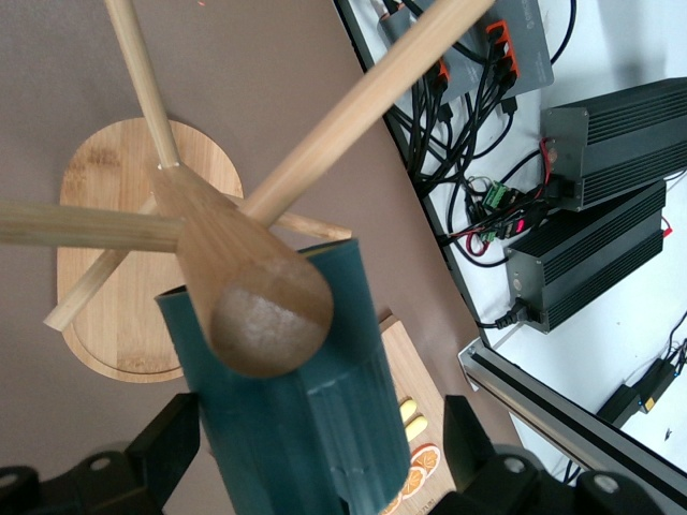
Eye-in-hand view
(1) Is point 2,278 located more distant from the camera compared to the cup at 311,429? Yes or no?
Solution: yes
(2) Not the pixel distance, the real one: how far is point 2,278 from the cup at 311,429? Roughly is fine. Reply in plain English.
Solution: Measured in 3D, the distance from point 2,278 to the cup at 311,429 is 30cm.
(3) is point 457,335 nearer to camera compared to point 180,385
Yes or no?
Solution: no
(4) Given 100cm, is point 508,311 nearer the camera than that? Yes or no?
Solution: yes
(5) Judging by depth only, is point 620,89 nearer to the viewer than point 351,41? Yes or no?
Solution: no
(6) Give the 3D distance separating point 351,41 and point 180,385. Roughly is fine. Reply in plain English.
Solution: The segment joining point 351,41 and point 180,385 has a length of 35cm.
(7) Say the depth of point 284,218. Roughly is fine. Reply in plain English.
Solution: The camera is separated from point 284,218 by 19cm.
